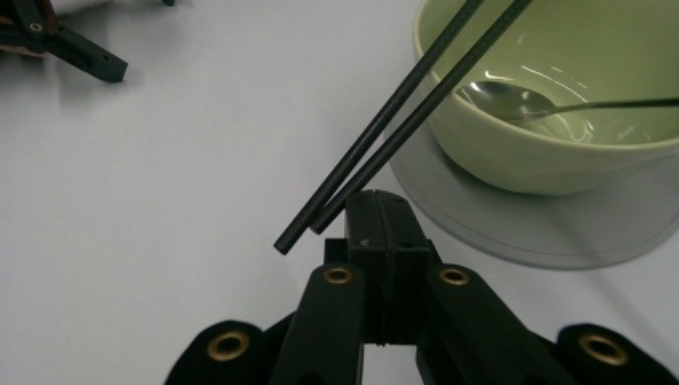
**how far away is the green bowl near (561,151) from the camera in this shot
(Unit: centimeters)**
~11.3 centimeters

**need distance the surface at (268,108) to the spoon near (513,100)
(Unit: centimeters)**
~14.4 centimeters

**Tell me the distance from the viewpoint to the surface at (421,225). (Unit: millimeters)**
~174 millimeters

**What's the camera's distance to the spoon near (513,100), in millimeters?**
~186 millimeters

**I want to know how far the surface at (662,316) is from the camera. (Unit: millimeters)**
~146 millimeters

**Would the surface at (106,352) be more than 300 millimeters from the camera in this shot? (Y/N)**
N

